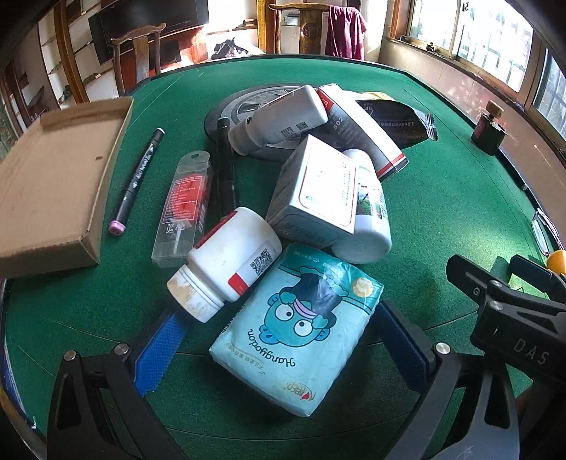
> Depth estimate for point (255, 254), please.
Roughly 10.1 centimetres from the viewpoint.
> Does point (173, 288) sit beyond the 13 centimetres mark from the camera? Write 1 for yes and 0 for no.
0
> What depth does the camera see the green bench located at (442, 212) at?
It's roughly 15.2 centimetres from the lens.
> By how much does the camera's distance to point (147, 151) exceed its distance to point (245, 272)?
About 9.0 centimetres.
